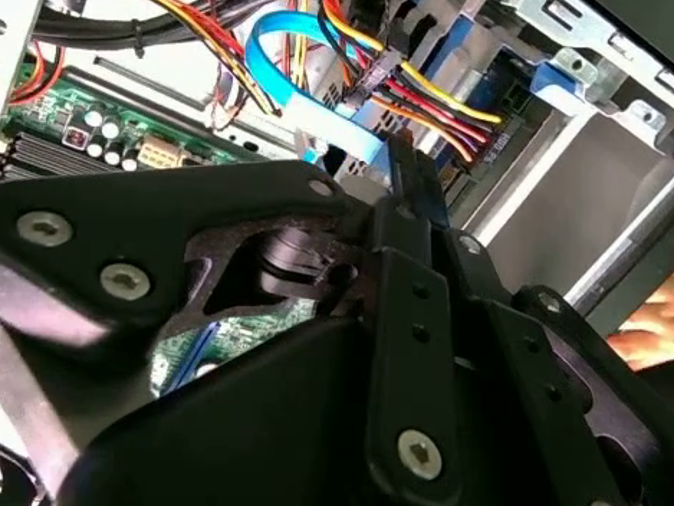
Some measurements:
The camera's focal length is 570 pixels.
Out of the spot at pixel (x=585, y=163) and the spot at pixel (x=479, y=214), the one further from the camera is the spot at pixel (x=585, y=163).
Judging by eye, the spot at pixel (x=19, y=493) is thirty-five centimetres from the camera.
Along the camera's viewing axis, the spot at pixel (x=635, y=12) is fourteen centimetres out.
The spot at pixel (x=585, y=163) and the spot at pixel (x=245, y=29) sit about seventeen centimetres from each other.
The distance from the camera to the spot at pixel (x=245, y=29) is twenty-seven centimetres.
